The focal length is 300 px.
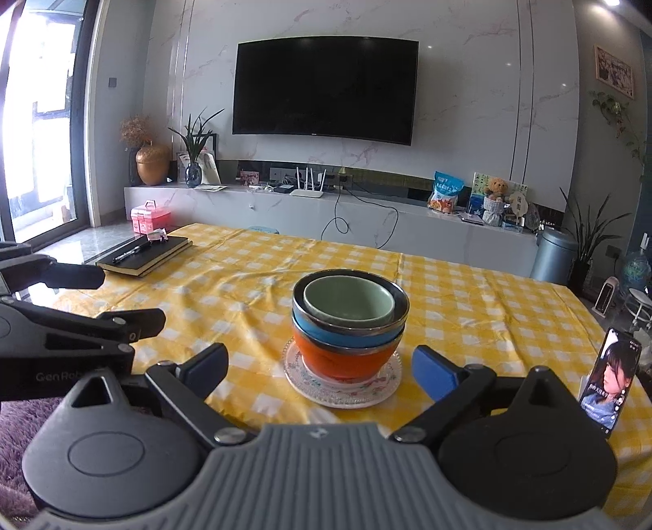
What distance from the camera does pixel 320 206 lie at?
1.811 metres

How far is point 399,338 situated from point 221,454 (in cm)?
27.9

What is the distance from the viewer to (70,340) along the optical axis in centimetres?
9.0

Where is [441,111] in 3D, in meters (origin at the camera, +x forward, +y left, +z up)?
(1.599, -0.752, 1.016)

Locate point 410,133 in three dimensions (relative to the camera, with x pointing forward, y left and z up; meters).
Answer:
(1.640, -0.539, 0.848)

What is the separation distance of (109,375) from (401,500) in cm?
8.3

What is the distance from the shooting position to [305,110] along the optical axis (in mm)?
1747

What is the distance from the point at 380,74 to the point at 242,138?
107.3cm

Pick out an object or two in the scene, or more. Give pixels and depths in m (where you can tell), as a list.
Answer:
- yellow checked tablecloth (228, 281): 0.574 m
- low white cabinet (367, 220): 1.770 m
- TV (326, 88): 1.652 m
- bin (554, 255): 1.320 m
- stand (584, 383)
- blue bowl (325, 335): 0.289 m

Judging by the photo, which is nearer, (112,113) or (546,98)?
(546,98)

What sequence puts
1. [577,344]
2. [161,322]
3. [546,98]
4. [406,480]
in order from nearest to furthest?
[406,480], [161,322], [577,344], [546,98]

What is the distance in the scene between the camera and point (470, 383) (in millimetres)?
79

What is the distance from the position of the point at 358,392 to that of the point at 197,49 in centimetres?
261.2

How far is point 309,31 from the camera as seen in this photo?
1.574 m

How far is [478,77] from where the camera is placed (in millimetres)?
1432

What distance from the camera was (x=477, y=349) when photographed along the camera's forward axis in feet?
1.396

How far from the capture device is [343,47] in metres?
1.506

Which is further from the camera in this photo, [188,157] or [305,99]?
[188,157]
